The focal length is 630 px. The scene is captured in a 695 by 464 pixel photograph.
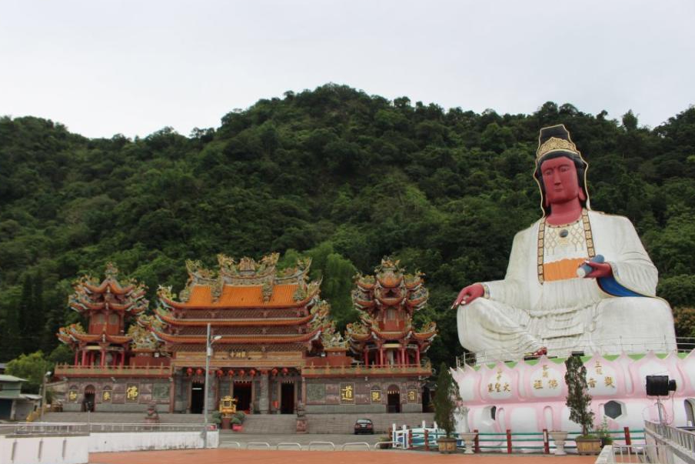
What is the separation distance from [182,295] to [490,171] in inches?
1876

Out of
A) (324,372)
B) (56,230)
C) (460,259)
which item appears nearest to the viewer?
(324,372)

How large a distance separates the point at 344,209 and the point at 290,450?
51826 millimetres

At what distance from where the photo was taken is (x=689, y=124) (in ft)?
232

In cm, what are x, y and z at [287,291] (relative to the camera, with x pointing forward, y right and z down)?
(3694, -356, 349)

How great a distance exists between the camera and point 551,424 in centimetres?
1850

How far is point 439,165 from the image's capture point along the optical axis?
77.8 metres

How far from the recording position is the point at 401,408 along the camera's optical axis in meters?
32.8

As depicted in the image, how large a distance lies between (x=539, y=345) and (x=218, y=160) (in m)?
61.7

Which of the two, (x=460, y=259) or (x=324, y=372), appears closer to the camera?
(x=324, y=372)

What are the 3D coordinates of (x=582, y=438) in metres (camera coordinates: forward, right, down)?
(15.55, 5.83, 5.12)

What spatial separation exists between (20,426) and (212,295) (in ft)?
76.1

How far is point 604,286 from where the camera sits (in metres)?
21.1

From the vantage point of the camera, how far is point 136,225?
66.3 metres

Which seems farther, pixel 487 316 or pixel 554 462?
pixel 487 316

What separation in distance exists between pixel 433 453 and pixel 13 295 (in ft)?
158

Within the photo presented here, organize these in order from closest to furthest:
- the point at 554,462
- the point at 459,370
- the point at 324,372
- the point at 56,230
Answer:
the point at 554,462 → the point at 459,370 → the point at 324,372 → the point at 56,230

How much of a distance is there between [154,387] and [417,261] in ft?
82.8

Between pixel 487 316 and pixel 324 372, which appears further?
pixel 324 372

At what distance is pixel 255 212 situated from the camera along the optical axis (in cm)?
6749

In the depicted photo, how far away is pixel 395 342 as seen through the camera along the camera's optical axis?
114 feet

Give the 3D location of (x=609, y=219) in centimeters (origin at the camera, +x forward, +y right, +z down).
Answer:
(2310, 964, -45)

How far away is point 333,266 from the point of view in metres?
52.2
